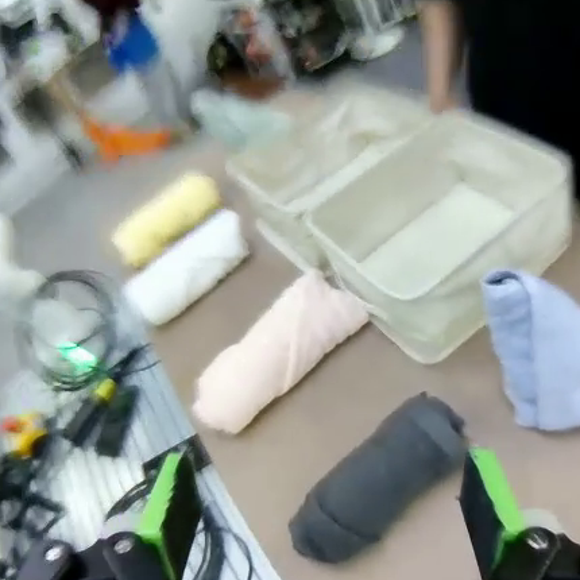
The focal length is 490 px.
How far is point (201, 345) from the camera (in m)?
0.726
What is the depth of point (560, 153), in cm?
69.1
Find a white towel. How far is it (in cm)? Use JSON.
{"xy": [213, 248], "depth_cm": 75.3}
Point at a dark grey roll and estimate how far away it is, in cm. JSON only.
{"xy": [417, 447], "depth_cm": 45.7}
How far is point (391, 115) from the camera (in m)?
0.783
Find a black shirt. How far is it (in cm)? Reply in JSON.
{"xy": [569, 60], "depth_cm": 54.9}
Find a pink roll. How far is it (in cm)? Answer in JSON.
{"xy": [314, 316], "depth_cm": 60.5}
